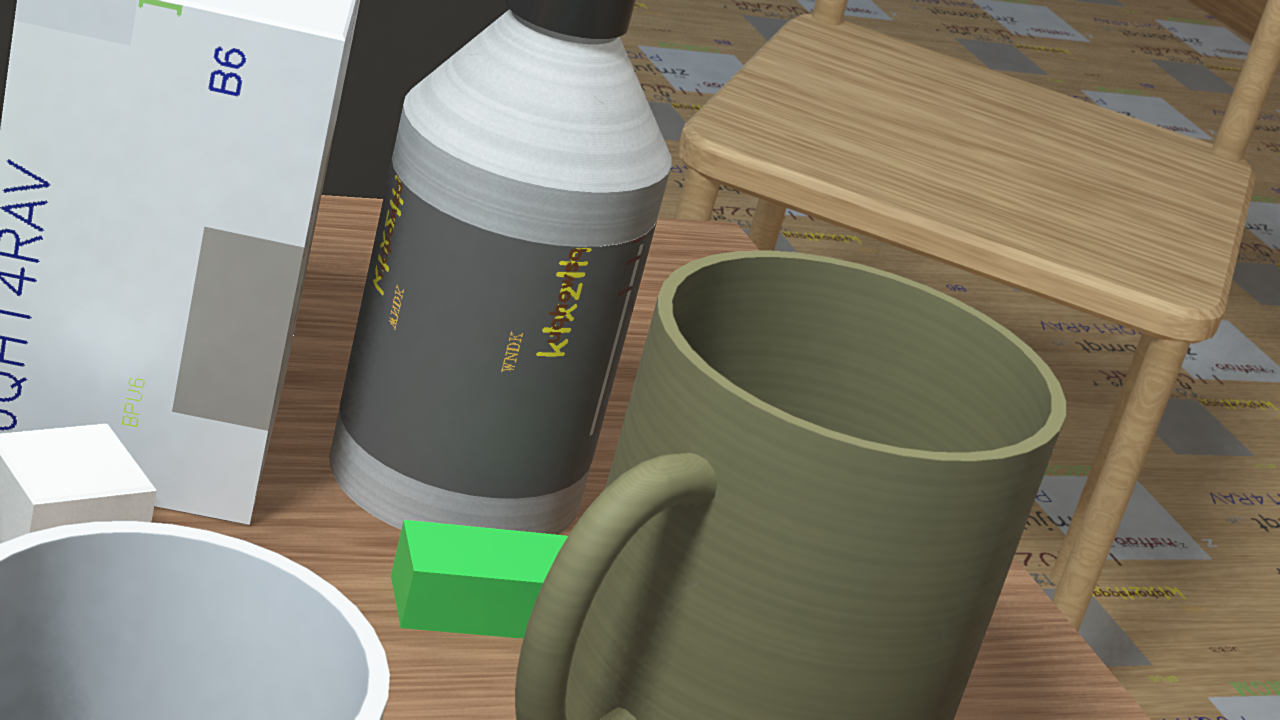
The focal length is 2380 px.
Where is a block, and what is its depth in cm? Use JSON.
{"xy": [469, 577], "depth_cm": 55.1}
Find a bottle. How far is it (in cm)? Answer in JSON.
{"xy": [503, 275], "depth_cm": 55.8}
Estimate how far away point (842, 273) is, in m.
0.52
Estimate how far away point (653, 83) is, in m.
3.28
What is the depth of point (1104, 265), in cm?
181.1
